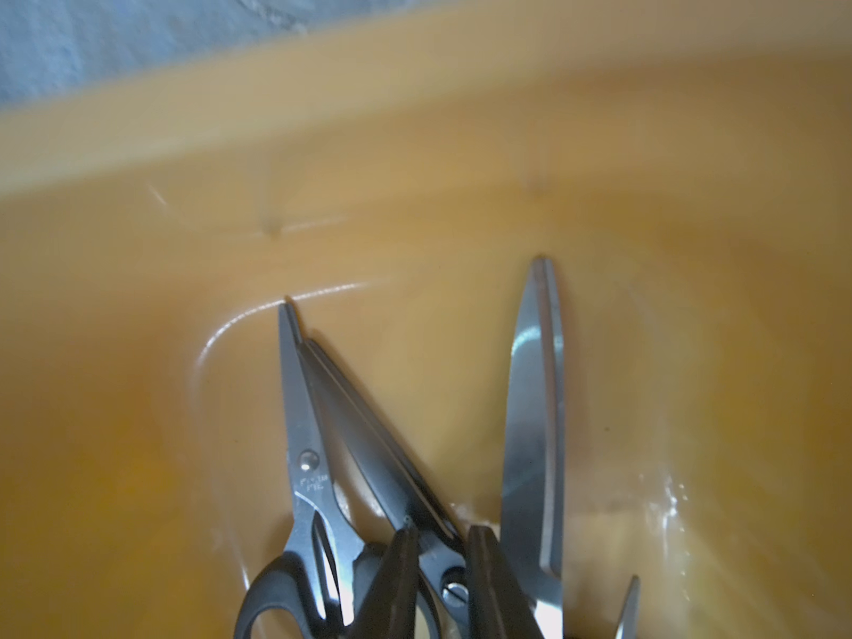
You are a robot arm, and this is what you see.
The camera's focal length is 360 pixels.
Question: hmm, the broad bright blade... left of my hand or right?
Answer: right

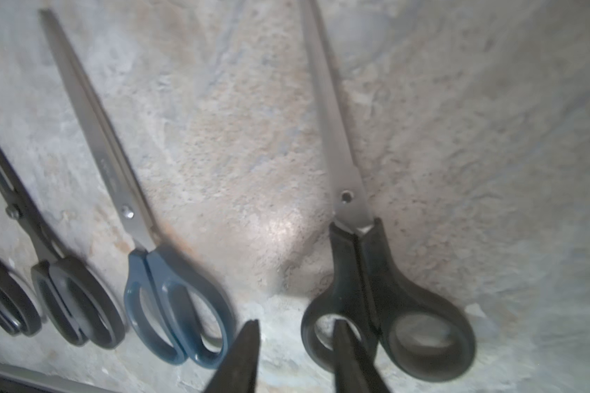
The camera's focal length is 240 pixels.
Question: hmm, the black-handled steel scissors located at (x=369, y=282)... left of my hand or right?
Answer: right

